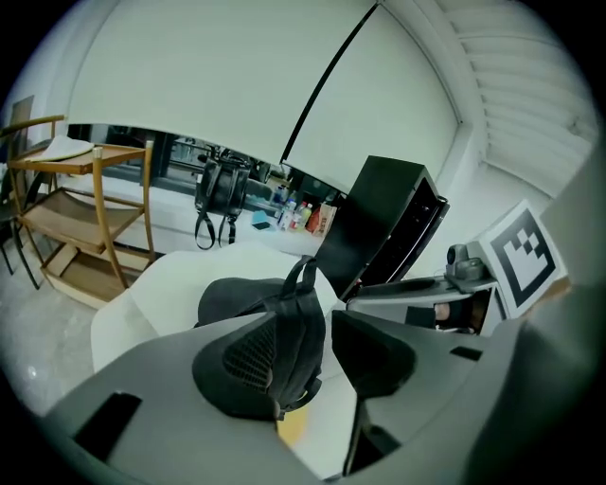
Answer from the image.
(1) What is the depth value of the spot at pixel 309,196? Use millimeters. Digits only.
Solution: 1279
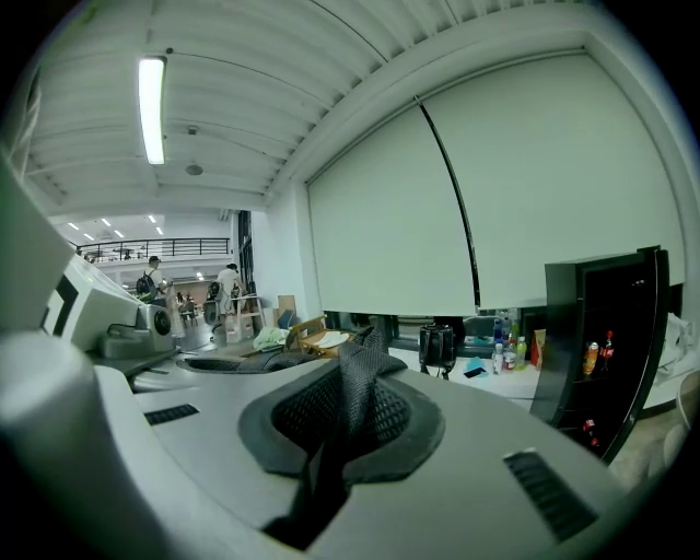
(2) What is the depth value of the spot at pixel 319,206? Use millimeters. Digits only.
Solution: 1912
